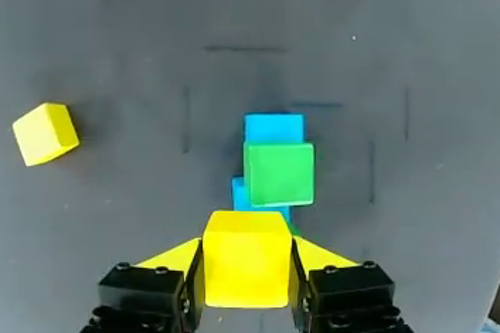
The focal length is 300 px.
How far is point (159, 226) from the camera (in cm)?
18.5
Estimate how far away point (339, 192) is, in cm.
20.0
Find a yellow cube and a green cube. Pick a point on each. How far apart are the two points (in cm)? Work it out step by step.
Yellow cube: at (44, 132), depth ~ 14.5 cm
Green cube: at (278, 167), depth ~ 13.5 cm
Gap in the image plane ~ 13.6 cm
Depth gap = 14.5 - 13.5 = 1.0 cm
Distance = sqrt(gap in the image plane**2 + depth gap**2) = sqrt(13.6**2 + 1.0**2) = 13.6 cm
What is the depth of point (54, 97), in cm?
17.2
